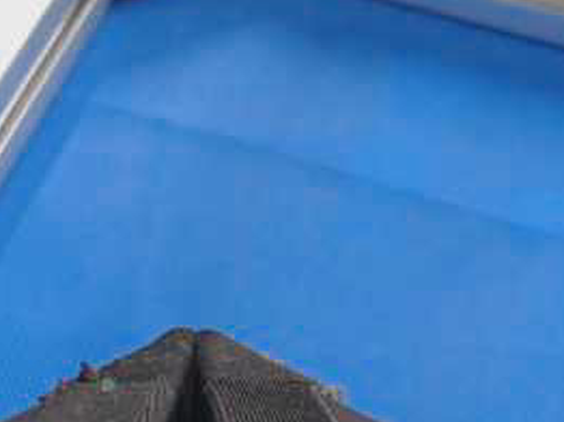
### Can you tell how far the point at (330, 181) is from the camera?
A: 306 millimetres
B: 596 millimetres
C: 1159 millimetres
A

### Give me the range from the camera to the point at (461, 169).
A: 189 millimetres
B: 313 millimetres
B

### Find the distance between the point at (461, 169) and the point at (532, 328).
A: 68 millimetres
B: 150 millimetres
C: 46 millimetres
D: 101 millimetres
C

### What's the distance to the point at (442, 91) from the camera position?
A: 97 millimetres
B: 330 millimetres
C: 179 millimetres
B

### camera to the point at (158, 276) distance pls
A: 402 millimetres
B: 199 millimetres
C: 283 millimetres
C

